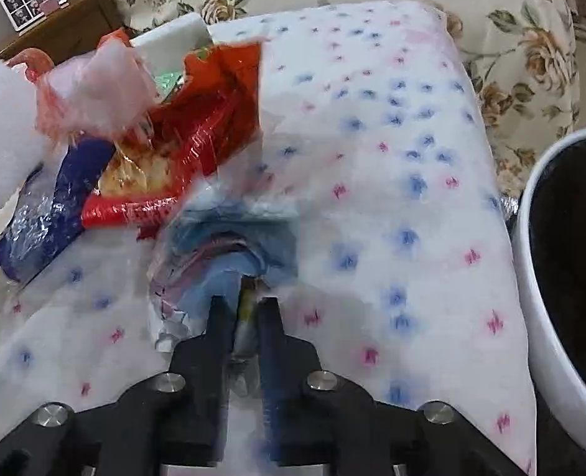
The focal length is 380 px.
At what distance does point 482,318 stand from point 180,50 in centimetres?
26.5

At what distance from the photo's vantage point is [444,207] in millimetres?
153

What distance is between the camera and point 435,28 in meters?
0.259

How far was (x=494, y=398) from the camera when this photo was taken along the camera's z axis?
0.105 m

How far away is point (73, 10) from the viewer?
99.2 cm

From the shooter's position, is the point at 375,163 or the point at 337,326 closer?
the point at 337,326

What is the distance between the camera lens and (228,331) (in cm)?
10.1

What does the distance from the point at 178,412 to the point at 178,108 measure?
11.6cm

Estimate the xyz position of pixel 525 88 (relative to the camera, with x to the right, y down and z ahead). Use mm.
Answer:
(465, -274, 603)

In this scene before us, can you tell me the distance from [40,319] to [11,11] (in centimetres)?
149.6

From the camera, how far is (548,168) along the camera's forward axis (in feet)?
0.591

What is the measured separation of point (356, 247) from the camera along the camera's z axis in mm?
153

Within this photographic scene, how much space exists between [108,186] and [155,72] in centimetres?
14.6

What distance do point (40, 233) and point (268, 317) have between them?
0.136 metres

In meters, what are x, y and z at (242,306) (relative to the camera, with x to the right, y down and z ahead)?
(-0.015, 0.021, 0.116)

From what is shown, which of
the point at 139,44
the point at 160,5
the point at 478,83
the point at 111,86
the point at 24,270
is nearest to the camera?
the point at 111,86

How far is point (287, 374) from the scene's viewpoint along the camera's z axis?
3.37 inches

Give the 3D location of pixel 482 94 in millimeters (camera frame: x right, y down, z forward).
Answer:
(399, -280, 680)

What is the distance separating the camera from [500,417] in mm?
101

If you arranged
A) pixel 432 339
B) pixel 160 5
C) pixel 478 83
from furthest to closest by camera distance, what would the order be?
pixel 160 5
pixel 478 83
pixel 432 339

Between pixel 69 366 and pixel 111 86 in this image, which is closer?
pixel 111 86

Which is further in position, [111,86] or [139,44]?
[139,44]

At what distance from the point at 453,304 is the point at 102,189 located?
0.154m
